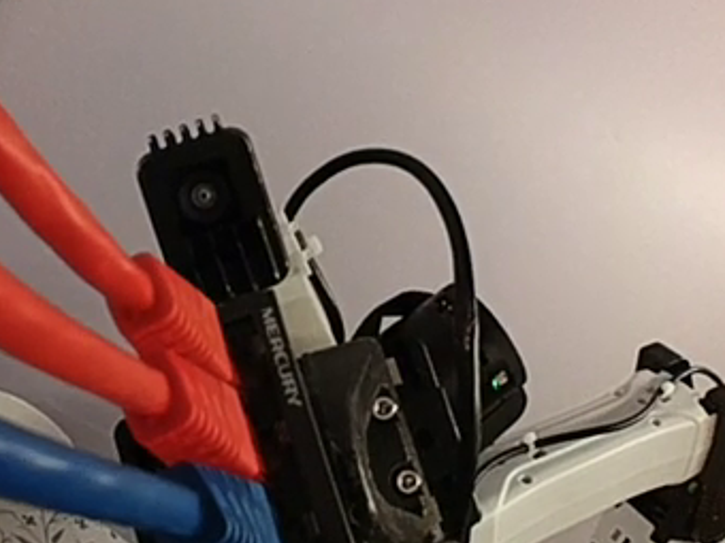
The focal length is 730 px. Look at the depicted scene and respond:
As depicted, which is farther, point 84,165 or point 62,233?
point 84,165

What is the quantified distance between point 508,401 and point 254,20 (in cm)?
50.4

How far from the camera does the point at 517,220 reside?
2.313 feet

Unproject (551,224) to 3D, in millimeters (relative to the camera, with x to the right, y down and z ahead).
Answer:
(188, -45, 707)

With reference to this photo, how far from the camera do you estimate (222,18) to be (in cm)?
67.3

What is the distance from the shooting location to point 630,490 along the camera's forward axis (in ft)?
1.293

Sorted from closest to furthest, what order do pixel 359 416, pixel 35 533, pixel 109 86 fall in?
pixel 359 416
pixel 35 533
pixel 109 86

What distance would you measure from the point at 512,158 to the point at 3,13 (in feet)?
1.787

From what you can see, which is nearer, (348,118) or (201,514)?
(201,514)

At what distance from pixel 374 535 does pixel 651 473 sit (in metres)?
0.283

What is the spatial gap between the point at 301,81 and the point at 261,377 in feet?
1.973

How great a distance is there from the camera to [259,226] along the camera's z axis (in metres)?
0.212

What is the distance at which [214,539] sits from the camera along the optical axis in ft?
0.231

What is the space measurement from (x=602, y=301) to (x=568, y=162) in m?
0.145

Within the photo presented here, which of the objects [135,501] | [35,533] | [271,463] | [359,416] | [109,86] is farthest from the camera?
[109,86]

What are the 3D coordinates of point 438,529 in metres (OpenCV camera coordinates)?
(0.022, 0.075, 0.202)

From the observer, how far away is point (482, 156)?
69.9 centimetres

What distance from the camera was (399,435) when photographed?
0.654 feet

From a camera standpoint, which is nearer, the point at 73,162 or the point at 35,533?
the point at 35,533

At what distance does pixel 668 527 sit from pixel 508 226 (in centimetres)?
34.8

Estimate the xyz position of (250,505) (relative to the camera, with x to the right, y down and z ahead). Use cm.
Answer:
(-1.3, 2.8, 8.3)

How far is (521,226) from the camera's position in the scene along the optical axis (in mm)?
706

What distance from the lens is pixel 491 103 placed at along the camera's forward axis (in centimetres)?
69.5
